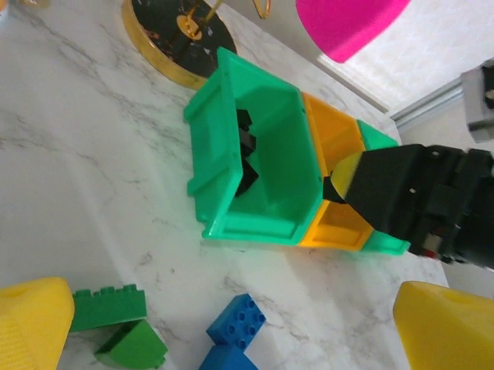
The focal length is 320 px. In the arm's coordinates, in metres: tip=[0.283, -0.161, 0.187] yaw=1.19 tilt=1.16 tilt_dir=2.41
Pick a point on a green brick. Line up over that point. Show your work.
Green brick: at (111, 306)
Spot straight below the gripper: (85, 334)
Error right in the picture ≈ 0.012 m
Error up in the picture ≈ 0.019 m
Picture right, in the arm's axes = (cos(yaw), sin(yaw)) = (cos(1.19), sin(1.19)) = (0.372, 0.928)
Picture up, in the arm's axes = (-sin(yaw), cos(yaw)) = (-0.928, 0.372)
Move = error right × picture right + error up × picture up = 0.012 × (0.372, 0.928) + 0.019 × (-0.928, 0.372) = (-0.013, 0.018) m
New position = tip + move = (0.283, -0.161) + (-0.013, 0.018) = (0.270, -0.143) m
Length of the move = √((-0.013)² + 0.018²) = 0.022 m
Lined up before moving (within 0.02 m)? 0.022 ≥ 0.02, so no
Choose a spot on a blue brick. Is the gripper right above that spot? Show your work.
Blue brick: at (241, 321)
Spot straight below the gripper: (85, 334)
Error right in the picture ≈ 0.127 m
Error up in the picture ≈ 0.022 m
Picture right, in the arm's axes = (cos(yaw), sin(yaw)) = (cos(1.19), sin(1.19)) = (0.372, 0.928)
Picture up, in the arm's axes = (-sin(yaw), cos(yaw)) = (-0.928, 0.372)
Move = error right × picture right + error up × picture up = 0.127 × (0.372, 0.928) + 0.022 × (-0.928, 0.372) = (0.027, 0.126) m
New position = tip + move = (0.283, -0.161) + (0.027, 0.126) = (0.310, -0.035) m
Length of the move = √(0.027² + 0.126²) = 0.129 m
Lined up (within 0.02 m)? 0.129 ≥ 0.02, so no
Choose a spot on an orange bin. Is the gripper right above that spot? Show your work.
Orange bin: at (338, 228)
Spot straight below the gripper: (85, 334)
Error right in the picture ≈ 0.252 m
Error up in the picture ≈ 0.135 m
Picture right, in the arm's axes = (cos(yaw), sin(yaw)) = (cos(1.19), sin(1.19)) = (0.372, 0.928)
Picture up, in the arm's axes = (-sin(yaw), cos(yaw)) = (-0.928, 0.372)
Move = error right × picture right + error up × picture up = 0.252 × (0.372, 0.928) + 0.135 × (-0.928, 0.372) = (-0.032, 0.284) m
New position = tip + move = (0.283, -0.161) + (-0.032, 0.284) = (0.251, 0.123) m
Length of the move = √((-0.032)² + 0.284²) = 0.286 m
Lined up (within 0.02 m)? 0.286 ≥ 0.02, so no
